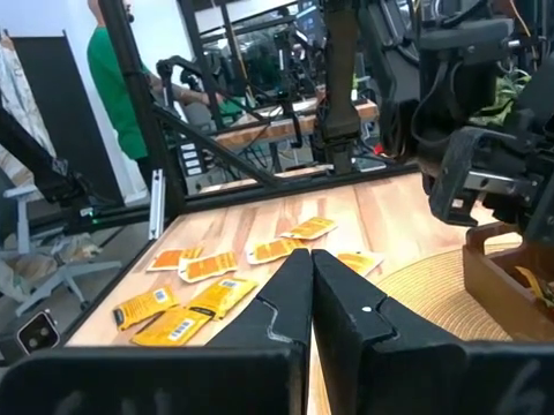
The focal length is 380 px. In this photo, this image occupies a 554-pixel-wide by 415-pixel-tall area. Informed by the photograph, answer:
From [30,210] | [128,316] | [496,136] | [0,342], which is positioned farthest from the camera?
[30,210]

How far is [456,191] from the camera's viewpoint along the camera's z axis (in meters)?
0.207

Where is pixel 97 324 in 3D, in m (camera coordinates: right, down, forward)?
(-0.224, 0.146, 0.468)

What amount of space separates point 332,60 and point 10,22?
384.0cm

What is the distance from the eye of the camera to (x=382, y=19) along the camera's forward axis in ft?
1.311

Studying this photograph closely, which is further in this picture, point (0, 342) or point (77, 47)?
point (77, 47)

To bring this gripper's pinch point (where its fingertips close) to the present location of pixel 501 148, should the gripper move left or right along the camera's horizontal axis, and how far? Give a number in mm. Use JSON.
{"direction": "right", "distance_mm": 120}

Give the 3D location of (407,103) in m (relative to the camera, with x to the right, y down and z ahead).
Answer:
(0.119, -0.095, 0.338)

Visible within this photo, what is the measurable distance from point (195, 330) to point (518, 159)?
1.106ft

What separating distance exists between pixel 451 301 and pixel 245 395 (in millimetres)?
377

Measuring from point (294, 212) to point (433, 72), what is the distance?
1.378 feet

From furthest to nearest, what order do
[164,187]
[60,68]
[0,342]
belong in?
[60,68] → [164,187] → [0,342]

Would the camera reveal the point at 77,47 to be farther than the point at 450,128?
Yes

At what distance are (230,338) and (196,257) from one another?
539mm

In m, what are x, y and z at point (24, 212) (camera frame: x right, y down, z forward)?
(-1.415, 0.029, 2.096)

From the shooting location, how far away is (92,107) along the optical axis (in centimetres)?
351.8

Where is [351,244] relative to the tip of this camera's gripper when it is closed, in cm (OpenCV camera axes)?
(9.0, 3.3, 40.3)

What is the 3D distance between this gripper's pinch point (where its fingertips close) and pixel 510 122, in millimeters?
220

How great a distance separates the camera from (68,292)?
256.7 cm

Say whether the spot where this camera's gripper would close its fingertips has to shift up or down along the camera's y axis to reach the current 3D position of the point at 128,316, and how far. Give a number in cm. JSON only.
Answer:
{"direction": "down", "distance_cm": 11.6}

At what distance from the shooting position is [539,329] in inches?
10.05

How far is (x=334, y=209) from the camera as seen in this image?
0.649m

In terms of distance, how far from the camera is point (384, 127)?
0.375 m

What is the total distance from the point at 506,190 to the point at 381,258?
0.838 feet

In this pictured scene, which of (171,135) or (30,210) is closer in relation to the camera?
(171,135)

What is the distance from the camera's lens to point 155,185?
0.768m

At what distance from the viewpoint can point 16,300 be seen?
2.619 metres
